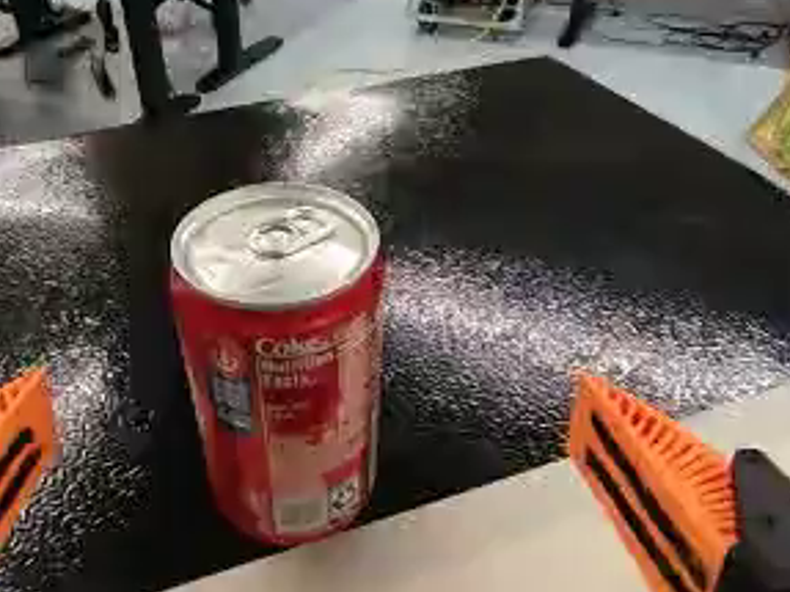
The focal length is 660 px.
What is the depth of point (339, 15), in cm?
326.6
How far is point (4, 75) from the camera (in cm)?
269.4
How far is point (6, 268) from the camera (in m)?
0.33
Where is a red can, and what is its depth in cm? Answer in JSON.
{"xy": [284, 403], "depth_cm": 16.9}
